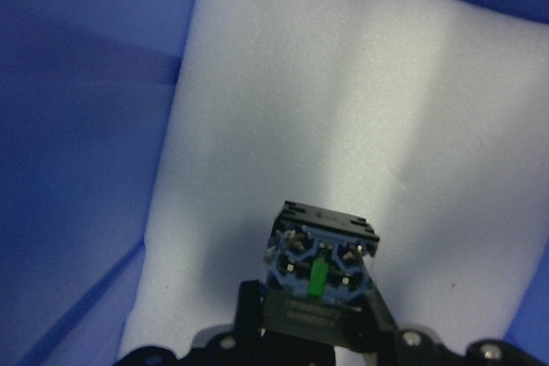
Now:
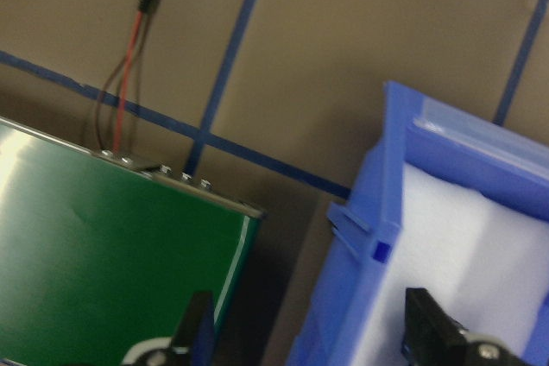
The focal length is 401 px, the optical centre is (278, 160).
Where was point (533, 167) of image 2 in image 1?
out of view
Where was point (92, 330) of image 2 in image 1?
out of view
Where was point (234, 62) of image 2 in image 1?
out of view
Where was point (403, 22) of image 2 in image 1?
out of view
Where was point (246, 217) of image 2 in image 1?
out of view
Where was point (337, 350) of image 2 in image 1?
out of view
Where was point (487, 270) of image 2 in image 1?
[457, 141]
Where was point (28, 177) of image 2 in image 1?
out of view
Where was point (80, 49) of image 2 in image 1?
out of view
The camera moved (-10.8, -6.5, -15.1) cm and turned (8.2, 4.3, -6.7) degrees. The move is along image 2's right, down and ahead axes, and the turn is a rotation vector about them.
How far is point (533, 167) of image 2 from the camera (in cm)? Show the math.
Match in image 1: out of view, so can't triangulate
Depth by eye ≈ 28.7 cm
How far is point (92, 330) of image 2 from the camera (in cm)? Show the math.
Match in image 1: out of view, so can't triangulate
Depth by eye ≈ 27.4 cm
